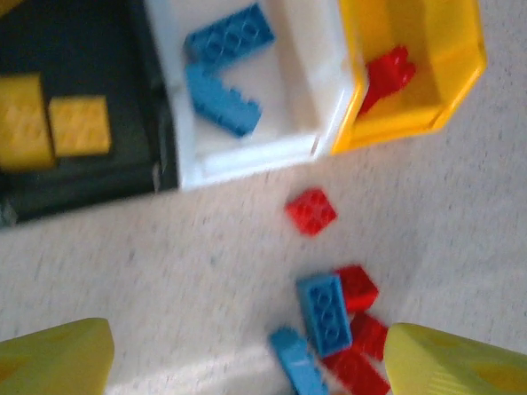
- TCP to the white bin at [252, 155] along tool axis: 172 mm
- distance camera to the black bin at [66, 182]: 211 mm
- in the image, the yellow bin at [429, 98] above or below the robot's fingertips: above
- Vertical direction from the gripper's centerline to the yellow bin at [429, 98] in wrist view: up
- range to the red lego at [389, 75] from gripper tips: 266 mm
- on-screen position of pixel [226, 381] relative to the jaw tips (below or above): below
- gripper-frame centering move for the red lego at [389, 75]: right 115 mm; up 45 mm
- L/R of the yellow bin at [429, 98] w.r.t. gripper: right
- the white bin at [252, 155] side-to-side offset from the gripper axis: right 2 mm
